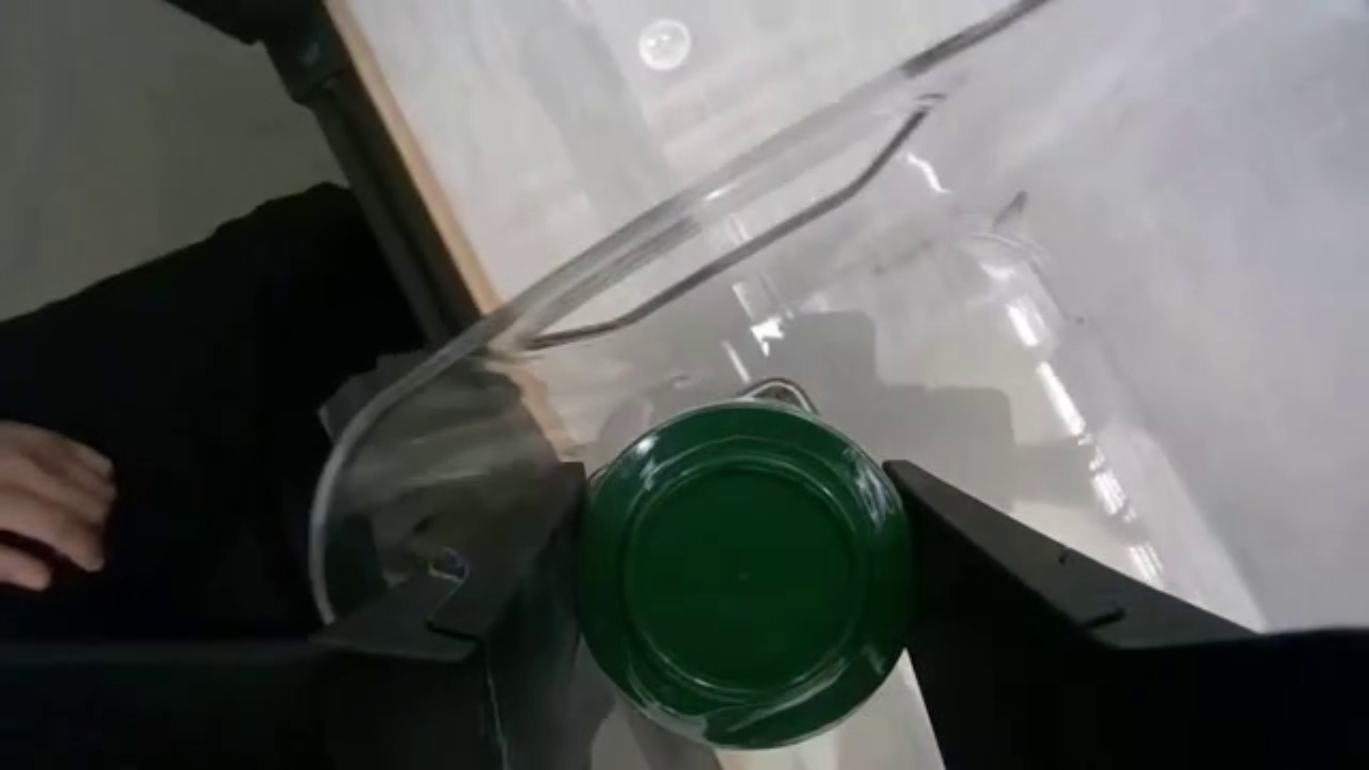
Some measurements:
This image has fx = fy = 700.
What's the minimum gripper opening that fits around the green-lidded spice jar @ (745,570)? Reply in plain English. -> The green-lidded spice jar @ (745,570) is roughly 1.7 inches across.
